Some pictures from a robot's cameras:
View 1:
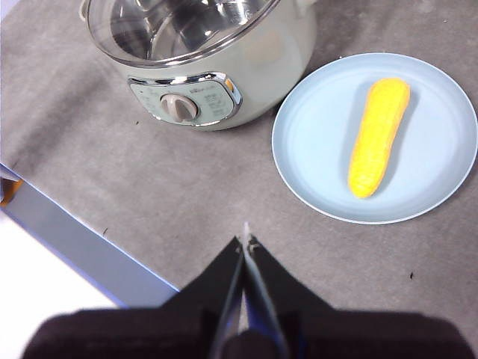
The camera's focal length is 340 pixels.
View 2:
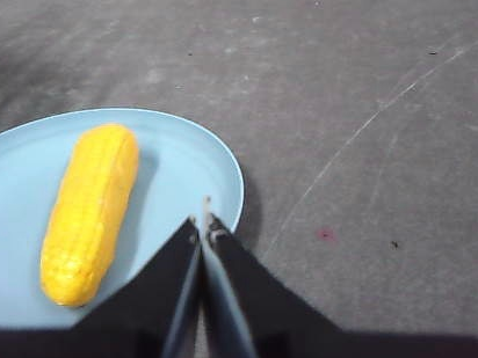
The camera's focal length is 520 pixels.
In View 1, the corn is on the right.
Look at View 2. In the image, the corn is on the left.
